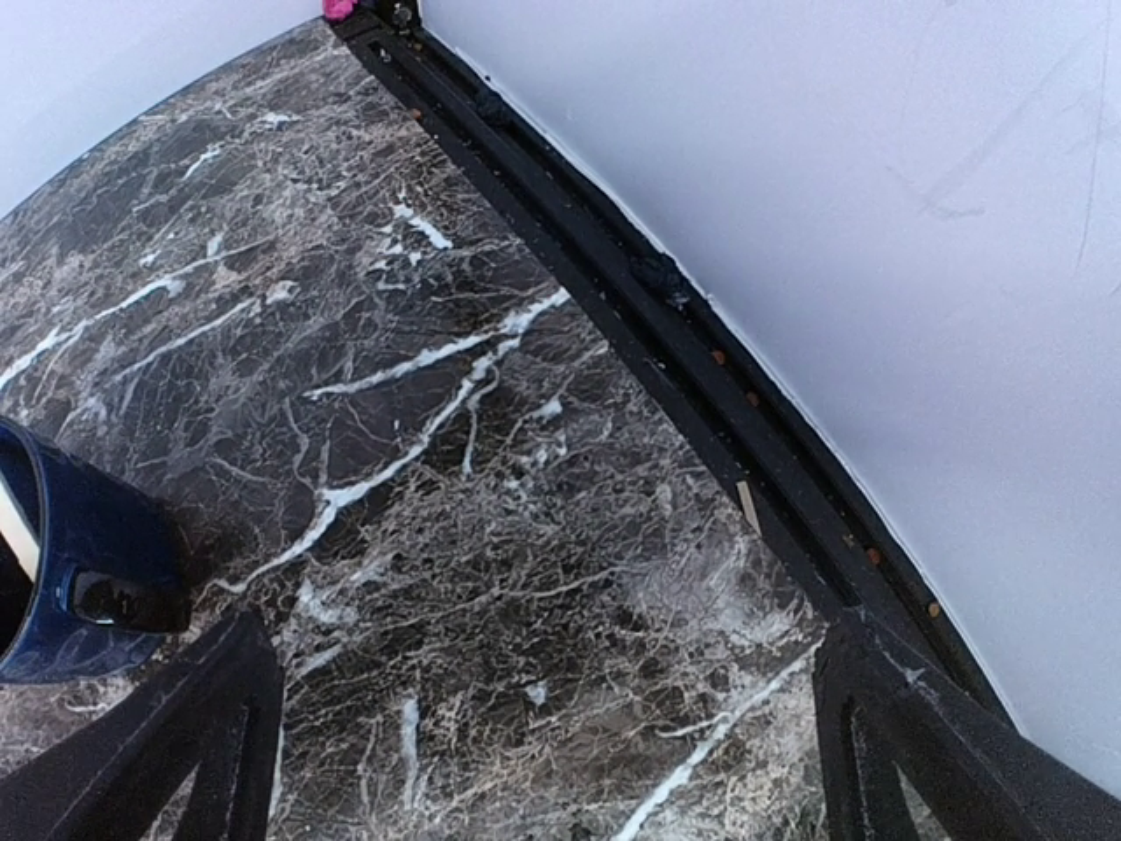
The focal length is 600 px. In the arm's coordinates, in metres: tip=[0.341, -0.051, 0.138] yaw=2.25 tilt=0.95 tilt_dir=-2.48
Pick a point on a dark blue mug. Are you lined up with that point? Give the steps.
Dark blue mug: at (107, 594)
Where the gripper would land if it went straight down: (543, 631)
Gap right in the image ≈ -0.124 m
Gap up in the image ≈ 0.000 m
Image right, in the arm's axes = (cos(yaw), sin(yaw)) = (cos(2.25), sin(2.25)) = (-0.628, 0.778)
Image up, in the arm's axes = (-sin(yaw), cos(yaw)) = (-0.778, -0.628)
Move = gap right × image right + gap up × image up = -0.124 × (-0.628, 0.778) + 0.000 × (-0.778, -0.628) = (0.078, -0.096) m
New position = tip + move = (0.341, -0.051) + (0.078, -0.096) = (0.419, -0.147) m
Length of the move = √(0.078² + (-0.096)²) = 0.124 m
Lined up (within 0.02 m)? 0.124 ≥ 0.02, so no
